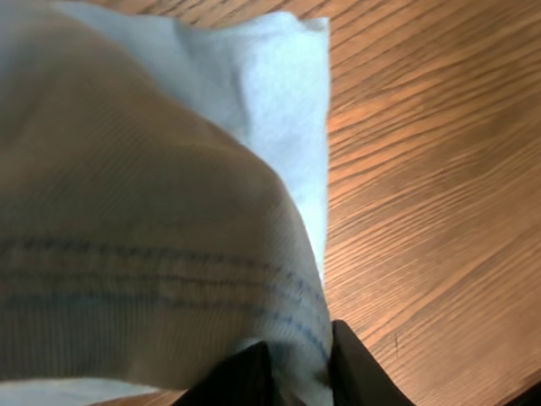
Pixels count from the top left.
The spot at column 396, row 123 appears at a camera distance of 23 cm.
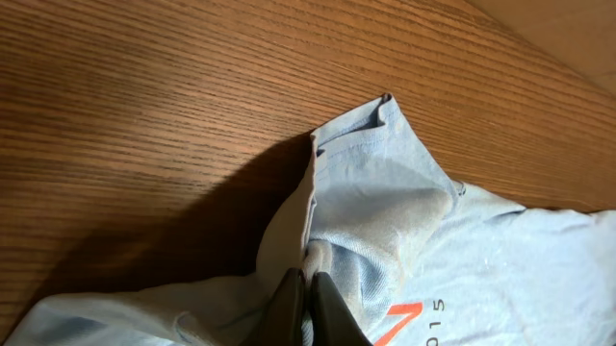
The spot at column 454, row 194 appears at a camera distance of 23 cm.
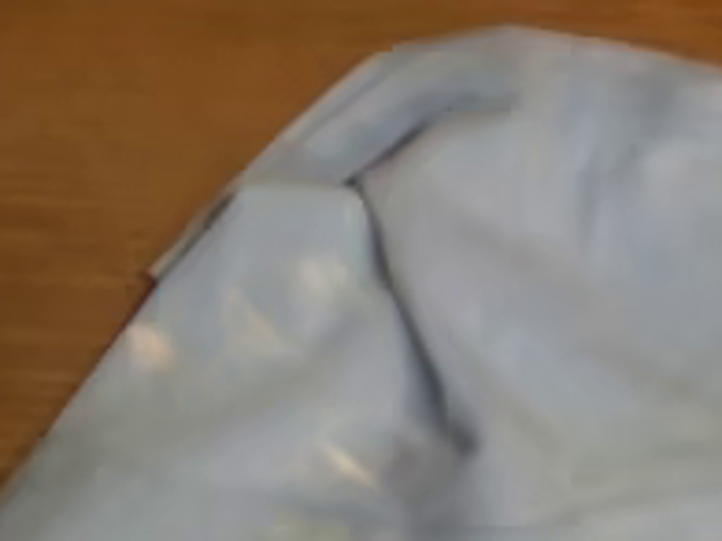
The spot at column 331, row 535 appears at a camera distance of 28 cm.
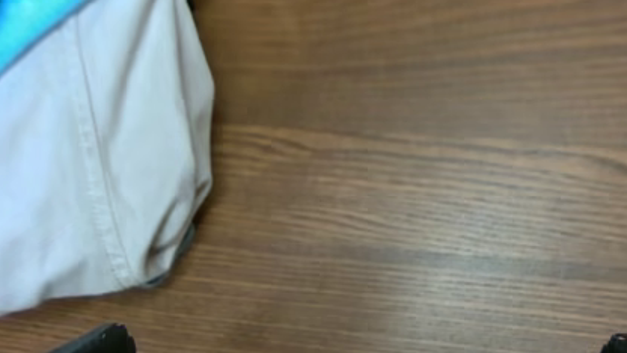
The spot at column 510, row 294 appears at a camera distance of 27 cm.
